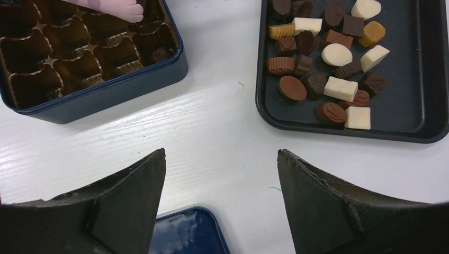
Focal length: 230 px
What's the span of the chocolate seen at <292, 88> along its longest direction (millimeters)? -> 36 mm.
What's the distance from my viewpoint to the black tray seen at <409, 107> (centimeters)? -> 30 cm.
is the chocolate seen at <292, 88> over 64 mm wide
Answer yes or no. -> No.
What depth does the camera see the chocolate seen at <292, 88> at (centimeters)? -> 28 cm.
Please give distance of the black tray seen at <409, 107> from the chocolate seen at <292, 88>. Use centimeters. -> 16 cm.
